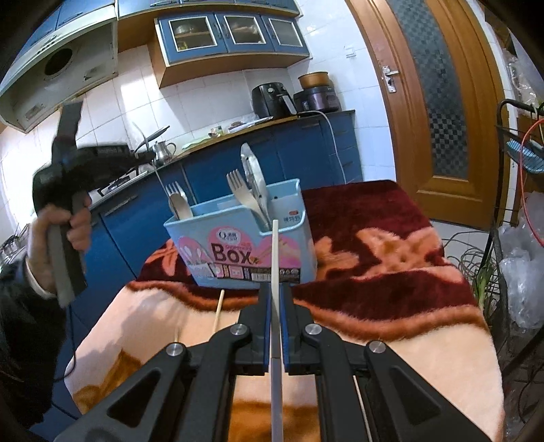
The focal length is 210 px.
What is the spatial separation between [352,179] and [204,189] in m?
1.070

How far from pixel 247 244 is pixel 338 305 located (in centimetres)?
12.0

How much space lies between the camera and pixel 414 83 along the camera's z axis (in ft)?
2.398

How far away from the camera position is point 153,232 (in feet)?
2.367

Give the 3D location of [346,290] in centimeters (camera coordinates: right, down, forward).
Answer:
(8.0, 5.9, 21.1)

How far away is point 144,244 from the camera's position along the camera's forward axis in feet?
2.324

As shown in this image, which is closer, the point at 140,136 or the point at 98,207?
the point at 98,207

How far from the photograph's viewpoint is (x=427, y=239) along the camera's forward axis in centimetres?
23.3

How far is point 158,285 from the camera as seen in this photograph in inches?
12.94

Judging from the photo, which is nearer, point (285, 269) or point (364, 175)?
point (285, 269)

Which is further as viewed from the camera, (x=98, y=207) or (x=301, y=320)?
(x=98, y=207)

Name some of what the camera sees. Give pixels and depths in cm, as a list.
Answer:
- white chopstick (275, 251): 14.5 cm
- wooden chopstick (218, 308): 24.0 cm
- spoon (182, 205): 29.4 cm
- box (238, 251): 24.1 cm
- patterned blanket (390, 258): 24.5 cm

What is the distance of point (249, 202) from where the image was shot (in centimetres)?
25.7

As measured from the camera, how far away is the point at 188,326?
23.0 centimetres

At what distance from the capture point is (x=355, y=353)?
0.218 feet

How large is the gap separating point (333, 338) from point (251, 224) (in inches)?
6.47

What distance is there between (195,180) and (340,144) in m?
0.970

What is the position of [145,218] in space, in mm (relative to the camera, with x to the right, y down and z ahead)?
(-485, -69, 691)
